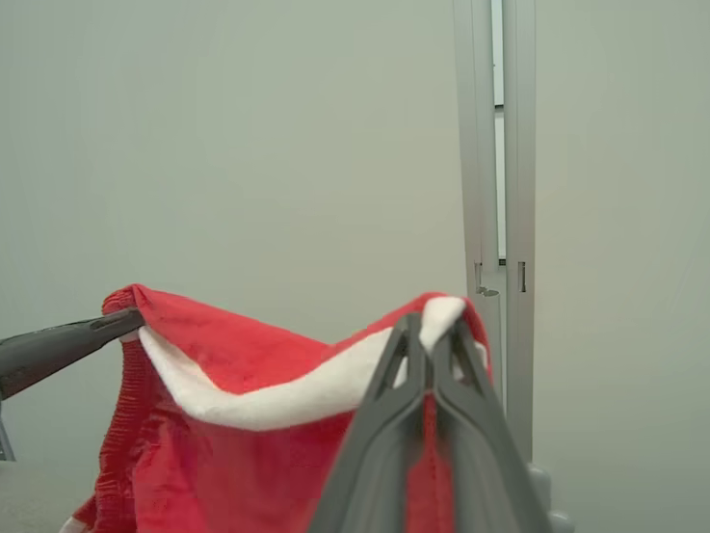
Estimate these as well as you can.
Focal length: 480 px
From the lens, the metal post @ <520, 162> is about 452 millimetres away.
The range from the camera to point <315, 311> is 570 millimetres.
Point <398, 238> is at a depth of 512 millimetres.
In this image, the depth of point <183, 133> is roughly 603 millimetres.
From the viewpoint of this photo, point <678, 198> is 395 millimetres away.
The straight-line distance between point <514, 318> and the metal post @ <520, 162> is 157 millimetres.
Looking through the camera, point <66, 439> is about 821 millimetres away.
